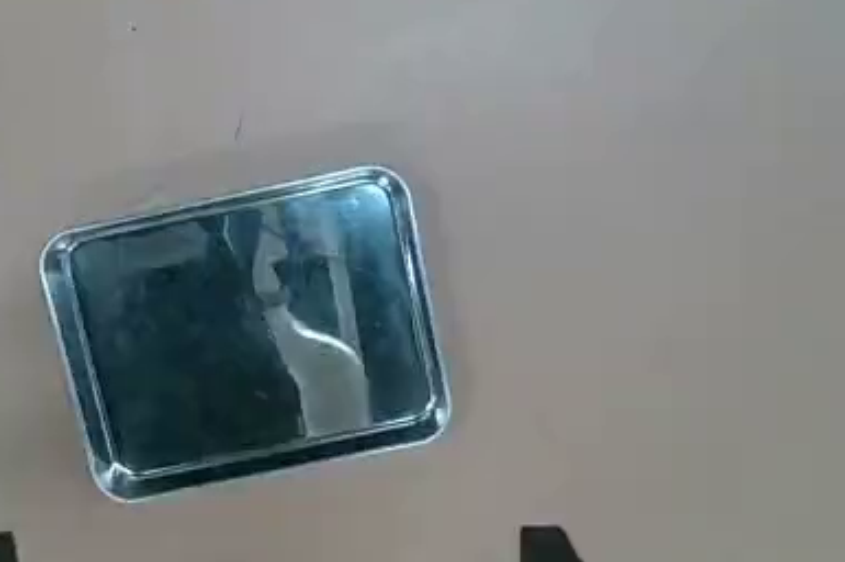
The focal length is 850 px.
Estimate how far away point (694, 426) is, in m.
0.628
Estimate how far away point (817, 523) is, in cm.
63.6
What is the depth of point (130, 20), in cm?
59.6
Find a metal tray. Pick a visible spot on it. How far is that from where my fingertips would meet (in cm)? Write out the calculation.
Where the fingertips would meet: pixel (276, 534), depth ~ 15.6 cm
Metal tray: pixel (244, 332), depth ~ 61.2 cm
Ahead = object depth - fingertip depth = 61.2 - 15.6 = 45.6 cm
Right of the fingertips ~ -4.8 cm
Down from the fingertips ~ 1.4 cm
Straight-line distance = sqrt(ahead**2 + right**2 + down**2) = sqrt(45.6**2 + (-4.8)**2 + 1.4**2) = 45.9 cm
